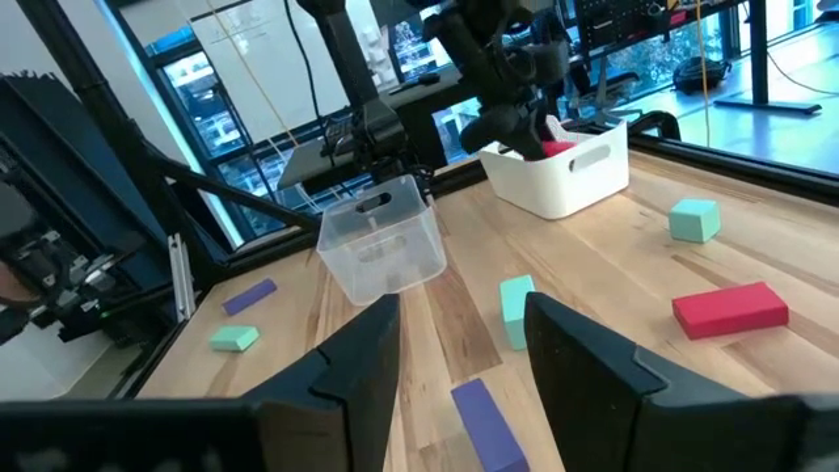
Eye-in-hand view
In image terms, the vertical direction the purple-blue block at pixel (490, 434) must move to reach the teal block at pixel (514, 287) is up.
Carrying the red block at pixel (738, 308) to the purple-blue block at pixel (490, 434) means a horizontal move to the left in the frame.
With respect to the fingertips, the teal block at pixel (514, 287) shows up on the right side of the frame.
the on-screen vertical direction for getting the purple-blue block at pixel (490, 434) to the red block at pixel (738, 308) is up
